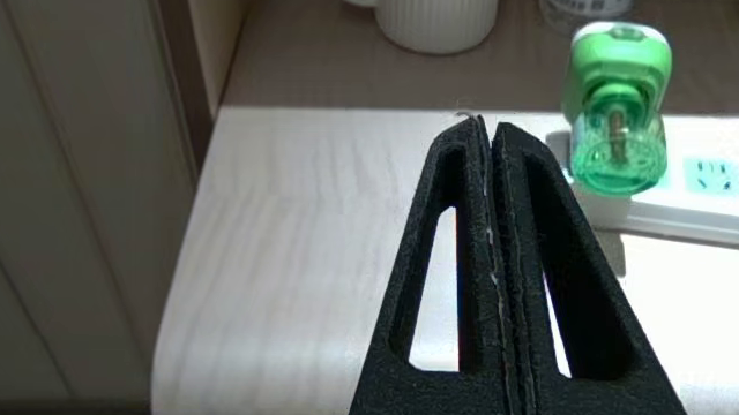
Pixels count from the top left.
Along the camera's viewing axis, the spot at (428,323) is 374 millimetres out.
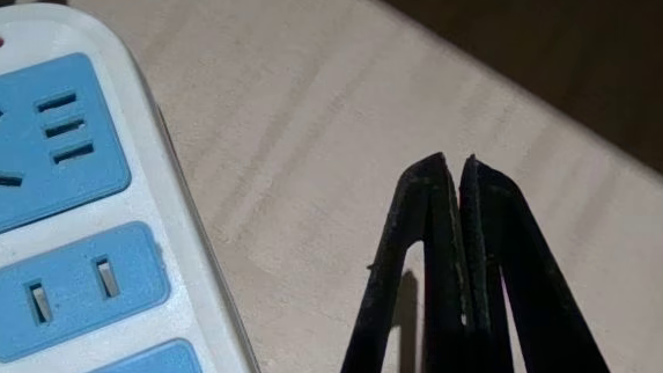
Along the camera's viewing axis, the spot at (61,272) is 146 millimetres out.
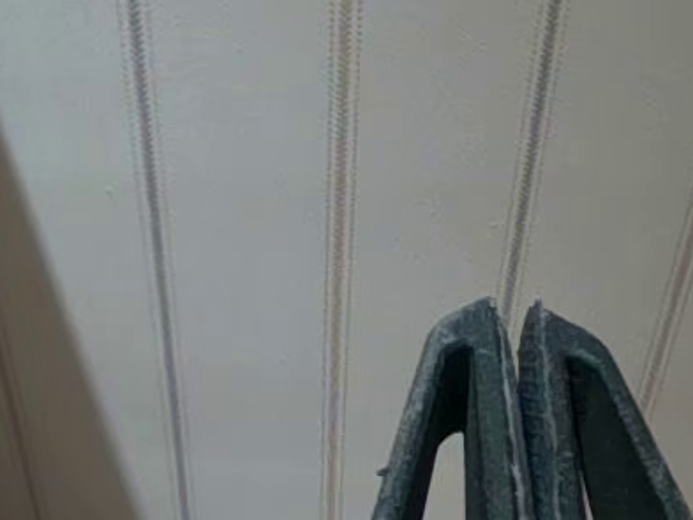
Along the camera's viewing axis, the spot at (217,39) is 753 millimetres out.
